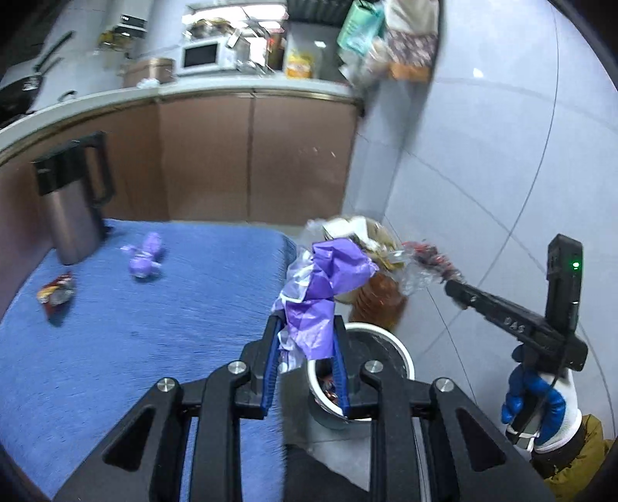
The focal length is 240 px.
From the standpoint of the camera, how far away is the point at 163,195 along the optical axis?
1.01m

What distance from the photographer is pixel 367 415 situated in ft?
0.21

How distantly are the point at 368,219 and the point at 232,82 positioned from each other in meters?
0.83

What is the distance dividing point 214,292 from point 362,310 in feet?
1.87

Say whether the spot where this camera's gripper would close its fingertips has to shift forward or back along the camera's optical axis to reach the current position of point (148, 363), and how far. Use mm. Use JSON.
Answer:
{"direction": "forward", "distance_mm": 94}

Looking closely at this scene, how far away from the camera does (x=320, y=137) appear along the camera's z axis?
0.93m

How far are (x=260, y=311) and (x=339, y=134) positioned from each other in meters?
0.89

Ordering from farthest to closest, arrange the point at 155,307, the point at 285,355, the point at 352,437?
the point at 352,437 > the point at 155,307 > the point at 285,355

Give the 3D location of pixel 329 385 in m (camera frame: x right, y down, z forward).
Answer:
(0.066, 0.356, 0.602)

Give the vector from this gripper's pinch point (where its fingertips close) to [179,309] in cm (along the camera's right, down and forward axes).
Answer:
(-17.9, 3.6, 16.6)

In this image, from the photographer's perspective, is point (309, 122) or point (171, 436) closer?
point (171, 436)

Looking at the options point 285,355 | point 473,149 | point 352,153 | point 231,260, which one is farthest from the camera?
point 352,153

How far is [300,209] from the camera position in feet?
3.81

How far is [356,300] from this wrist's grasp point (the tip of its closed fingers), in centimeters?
71.1

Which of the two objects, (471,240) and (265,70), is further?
(265,70)

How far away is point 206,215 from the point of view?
1.14 metres

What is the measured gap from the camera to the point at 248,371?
7.8cm

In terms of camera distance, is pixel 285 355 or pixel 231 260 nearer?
pixel 285 355

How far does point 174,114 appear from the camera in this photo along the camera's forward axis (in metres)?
0.79

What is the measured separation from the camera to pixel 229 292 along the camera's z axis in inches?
13.19

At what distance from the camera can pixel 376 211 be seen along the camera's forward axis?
98.3cm

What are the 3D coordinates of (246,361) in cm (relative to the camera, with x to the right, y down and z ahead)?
(-2.3, 3.9, 8.4)

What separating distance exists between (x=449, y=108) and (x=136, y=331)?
867mm

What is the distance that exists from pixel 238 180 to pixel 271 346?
1070 mm

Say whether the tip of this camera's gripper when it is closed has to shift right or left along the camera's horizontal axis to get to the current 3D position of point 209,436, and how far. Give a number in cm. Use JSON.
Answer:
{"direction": "left", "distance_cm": 2.4}

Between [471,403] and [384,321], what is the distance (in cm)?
78.6

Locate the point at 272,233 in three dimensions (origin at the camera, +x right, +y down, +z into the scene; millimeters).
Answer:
(-68, -52, 470)
